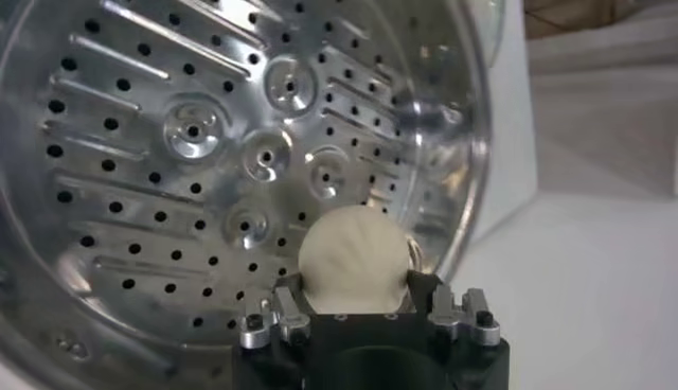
I want to know how far the point at (620, 59) is from the camera. Give it in cm. Roughly is fine.
109cm.

Judge whether the point at (528, 217) lies more than 47cm away from the camera. Yes or no?
Yes.

Between the point at (477, 362) and the point at (572, 295), what's the distance (cm)? Roughly is fine.
45cm.

How distant is the point at (528, 217) from the point at (585, 24) (cm)? Roughly is fine.
118cm.

need distance the point at (648, 68) to the point at (206, 51)
Give it in cm. Roughly is fine.
138cm.

